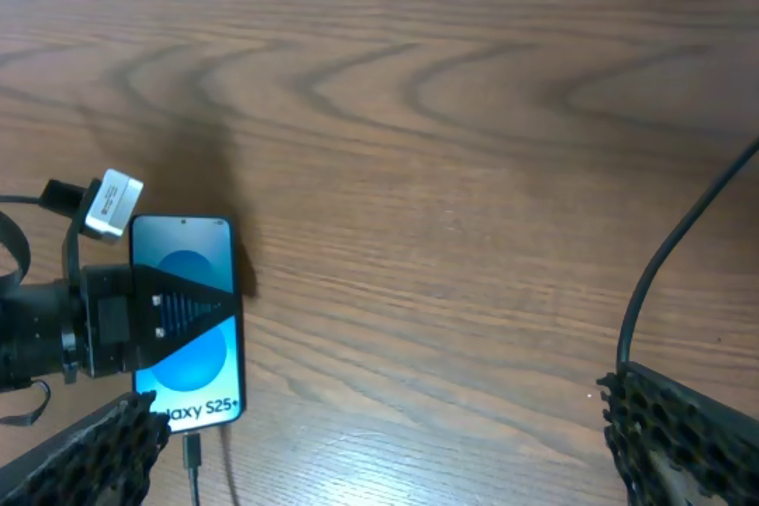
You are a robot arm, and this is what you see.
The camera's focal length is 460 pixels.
Query: What lateral offset separates the phone located at 182,245 from the gripper's fingertips? In cm, please.
Result: left by 13.6
Query: Looking down the gripper's axis, how far ahead of the tips is the phone located at 182,245? In cm, please. Number only.
Result: 23.5
